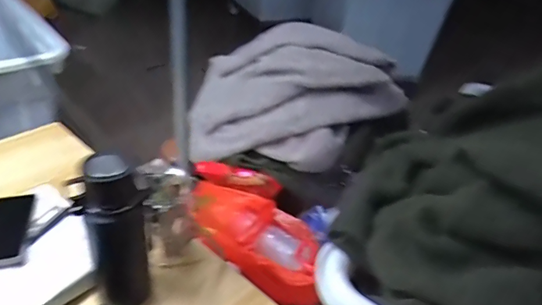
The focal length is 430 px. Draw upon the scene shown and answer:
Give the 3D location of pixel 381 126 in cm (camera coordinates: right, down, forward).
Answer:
(25.2, -6.0, 96.8)

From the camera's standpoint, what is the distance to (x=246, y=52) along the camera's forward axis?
104.1 centimetres

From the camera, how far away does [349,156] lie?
0.98 metres

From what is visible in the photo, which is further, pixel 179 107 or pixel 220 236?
pixel 220 236

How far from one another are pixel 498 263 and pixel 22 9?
5.132 feet

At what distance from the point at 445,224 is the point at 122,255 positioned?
0.42 metres

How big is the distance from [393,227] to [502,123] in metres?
0.28

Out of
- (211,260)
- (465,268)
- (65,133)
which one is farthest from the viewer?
(65,133)

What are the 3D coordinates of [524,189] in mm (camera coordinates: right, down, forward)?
(251, 36, 421)

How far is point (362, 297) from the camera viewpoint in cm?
52.9

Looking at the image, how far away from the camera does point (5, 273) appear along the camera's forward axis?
0.66 meters

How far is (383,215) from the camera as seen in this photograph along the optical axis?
22.19 inches

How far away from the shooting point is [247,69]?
1.03 m

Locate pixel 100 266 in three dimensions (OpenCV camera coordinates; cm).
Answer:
(-23.7, 15.8, 59.3)

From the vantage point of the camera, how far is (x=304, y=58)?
1.01m

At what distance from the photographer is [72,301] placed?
62.6cm

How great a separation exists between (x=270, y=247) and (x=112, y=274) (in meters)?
0.30

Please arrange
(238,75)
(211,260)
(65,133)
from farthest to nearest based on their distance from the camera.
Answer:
(238,75) > (65,133) > (211,260)

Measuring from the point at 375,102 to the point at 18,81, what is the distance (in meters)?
0.93

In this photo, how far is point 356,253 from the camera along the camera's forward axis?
56.7cm

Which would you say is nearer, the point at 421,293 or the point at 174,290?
the point at 421,293

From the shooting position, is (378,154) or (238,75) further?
(238,75)

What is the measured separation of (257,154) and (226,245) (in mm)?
248
